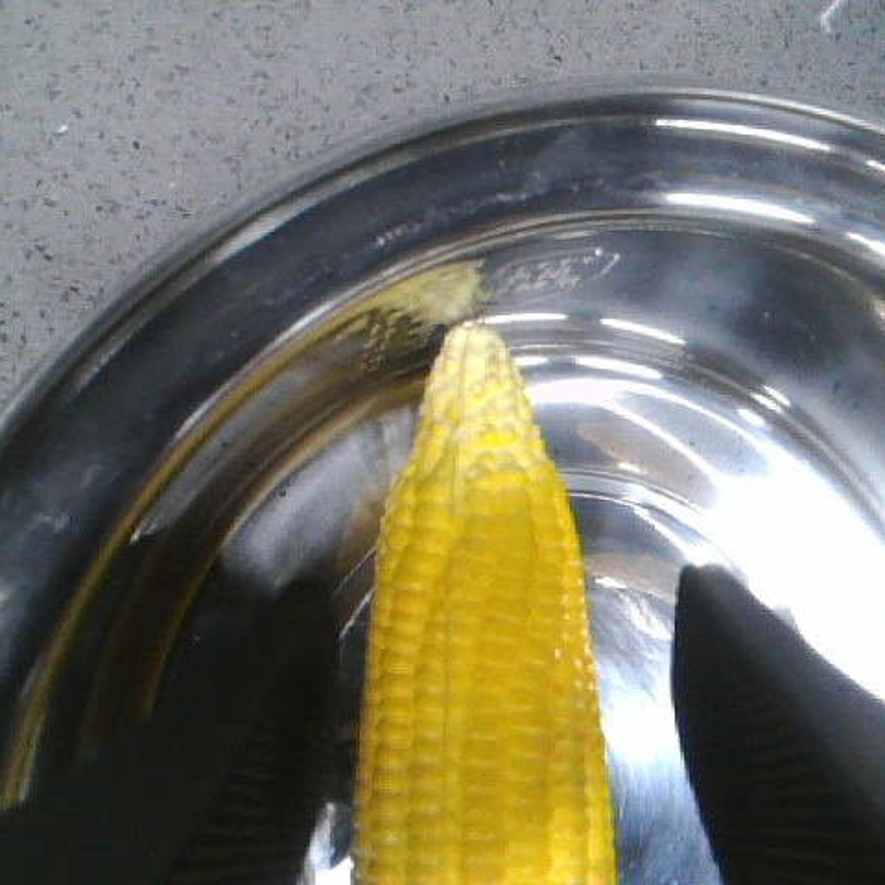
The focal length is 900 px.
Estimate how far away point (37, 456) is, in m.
0.119
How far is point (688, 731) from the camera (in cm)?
11.4
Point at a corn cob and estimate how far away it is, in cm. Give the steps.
Position in the image: (482, 766)
Endpoints: (373, 605), (585, 605)
Size in the image = 585 - 373 = 212 px
Actual size: about 3.9 cm
Distance from the camera = focal length * actual size / size in the image = 900 * 3.9 / 212 = 16.6 cm
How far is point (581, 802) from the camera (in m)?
0.158
